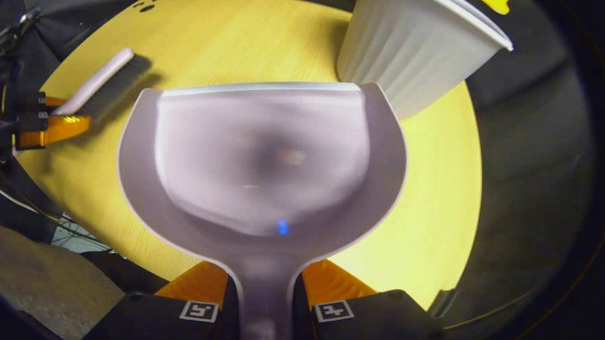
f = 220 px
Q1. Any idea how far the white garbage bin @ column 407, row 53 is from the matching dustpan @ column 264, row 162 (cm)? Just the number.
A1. 22.4

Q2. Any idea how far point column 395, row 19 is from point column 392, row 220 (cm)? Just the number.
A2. 30.7

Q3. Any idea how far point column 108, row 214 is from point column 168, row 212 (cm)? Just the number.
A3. 22.4

